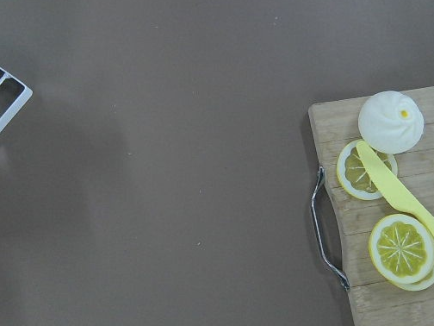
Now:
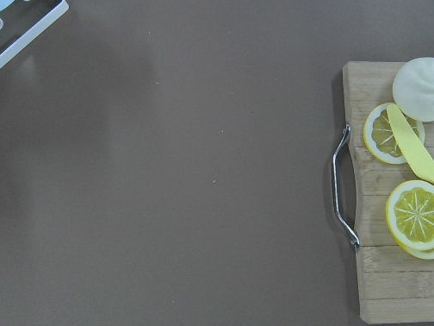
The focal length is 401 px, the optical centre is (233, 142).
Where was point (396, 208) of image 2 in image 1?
[379, 245]
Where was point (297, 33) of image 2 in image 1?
[259, 82]
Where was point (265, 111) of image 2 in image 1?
[239, 165]
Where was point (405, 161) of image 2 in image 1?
[381, 196]
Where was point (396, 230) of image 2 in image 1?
[382, 268]
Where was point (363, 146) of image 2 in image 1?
[339, 186]
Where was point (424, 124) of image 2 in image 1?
[394, 156]
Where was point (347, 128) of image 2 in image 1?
[321, 171]
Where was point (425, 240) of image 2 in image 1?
[412, 273]
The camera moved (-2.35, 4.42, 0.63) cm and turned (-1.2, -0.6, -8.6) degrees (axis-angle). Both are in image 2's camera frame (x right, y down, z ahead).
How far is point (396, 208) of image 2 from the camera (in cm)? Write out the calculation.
Match in image 1: (379, 245)
Lens distortion: small
Corrected for the turn = (379, 245) rotated by (1.2, 0.6, 8.6) degrees = (366, 257)
Shift in y = 257 - 208 = 49 px
Pixels from centre = 257 - 142 = 115 px
Depth = (focal length * move down - pixels from centre * move ahead) / shift = (401 * 4.42 - 115 * 0.63) / 49 = (1772.42 - 72.45) / 49 = 1699.97 / 49 = 34.7 cm
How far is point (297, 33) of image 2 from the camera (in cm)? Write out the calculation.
Match in image 1: (259, 82)
Lens distortion: small
Corrected for the turn = (259, 82) rotated by (1.2, 0.6, 8.6) degrees = (273, 78)
Shift in y = 78 - 33 = 45 px
Pixels from centre = 78 - 142 = -64 px
Depth = (focal length * move down - pixels from centre * move ahead) / shift = (401 * 4.42 - (-64) * 0.63) / 45 = (1772.42 - (-40.32)) / 45 = 1812.74 / 45 = 40.3 cm
